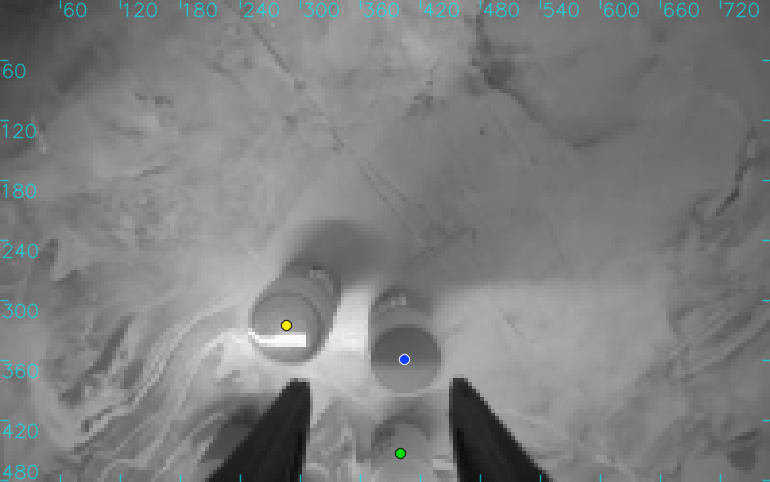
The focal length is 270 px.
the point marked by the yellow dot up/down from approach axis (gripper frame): 0.4 inches up
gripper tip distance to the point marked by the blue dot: 0.9 inches
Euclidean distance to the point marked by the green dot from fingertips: 2.7 inches
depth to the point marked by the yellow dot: 4.3 inches
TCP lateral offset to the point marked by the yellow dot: 1.5 inches to the left
